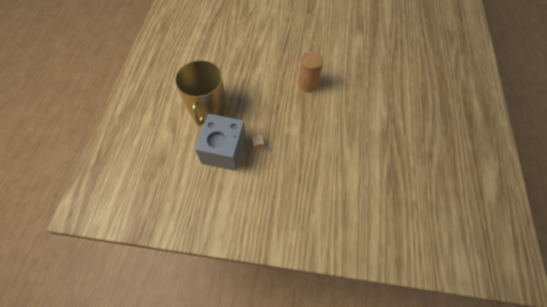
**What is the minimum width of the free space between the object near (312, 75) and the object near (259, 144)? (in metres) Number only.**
0.17

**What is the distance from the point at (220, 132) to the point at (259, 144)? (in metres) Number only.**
0.09

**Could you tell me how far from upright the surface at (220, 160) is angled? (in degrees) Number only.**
0

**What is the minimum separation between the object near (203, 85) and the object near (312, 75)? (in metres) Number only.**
0.18

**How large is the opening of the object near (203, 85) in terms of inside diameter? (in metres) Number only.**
0.09

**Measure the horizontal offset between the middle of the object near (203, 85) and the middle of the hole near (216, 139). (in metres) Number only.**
0.13

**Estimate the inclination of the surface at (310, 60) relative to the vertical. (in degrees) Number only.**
90

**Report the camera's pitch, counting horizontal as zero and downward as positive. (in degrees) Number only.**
64

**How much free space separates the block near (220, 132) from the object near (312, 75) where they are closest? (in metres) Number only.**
0.19

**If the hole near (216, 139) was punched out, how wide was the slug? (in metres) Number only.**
0.04

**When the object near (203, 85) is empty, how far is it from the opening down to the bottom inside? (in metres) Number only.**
0.10

